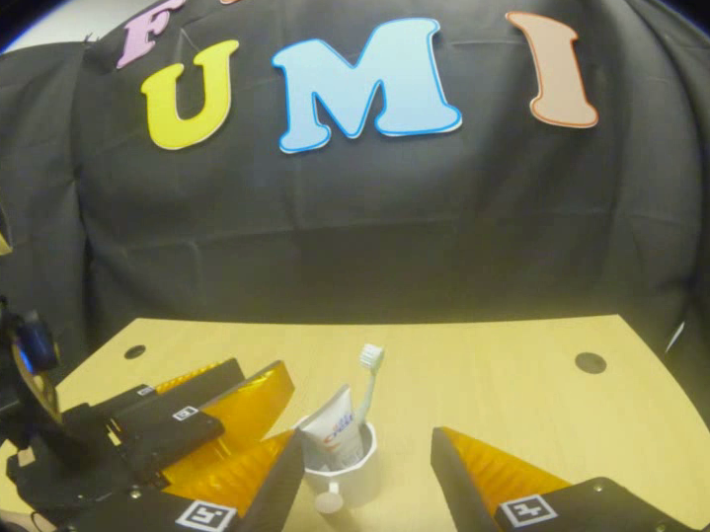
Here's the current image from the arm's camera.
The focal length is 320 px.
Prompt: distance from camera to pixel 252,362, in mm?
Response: About 487 millimetres from the camera.

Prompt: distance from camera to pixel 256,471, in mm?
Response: About 93 millimetres from the camera.

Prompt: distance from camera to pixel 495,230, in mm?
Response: About 546 millimetres from the camera.

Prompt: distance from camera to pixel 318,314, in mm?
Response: About 693 millimetres from the camera.

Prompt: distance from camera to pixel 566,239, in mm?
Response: About 516 millimetres from the camera.

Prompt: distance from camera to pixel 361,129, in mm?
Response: About 562 millimetres from the camera.

